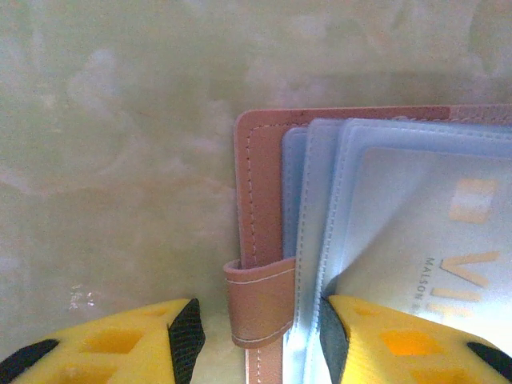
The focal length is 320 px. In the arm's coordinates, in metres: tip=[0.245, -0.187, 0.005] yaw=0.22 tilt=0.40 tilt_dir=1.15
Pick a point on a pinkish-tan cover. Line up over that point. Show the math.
Pinkish-tan cover: pixel (258, 192)
Where the gripper would land: (259, 290)
Gap right in the image ≈ -0.002 m
Gap up in the image ≈ 0.031 m
Image right, in the arm's axes = (cos(yaw), sin(yaw)) = (cos(0.22), sin(0.22)) = (0.976, 0.218)
Image up, in the arm's axes = (-sin(yaw), cos(yaw)) = (-0.218, 0.976)
Move = gap right × image right + gap up × image up = -0.002 × (0.976, 0.218) + 0.031 × (-0.218, 0.976) = (-0.009, 0.030) m
Goal = tip + move = (0.245, -0.187) + (-0.009, 0.030) = (0.236, -0.157) m
Distance to move = √((-0.009)² + 0.030²) = 0.031 m
Lined up before the move (within 0.02 m)? 0.031 ≥ 0.02, so no
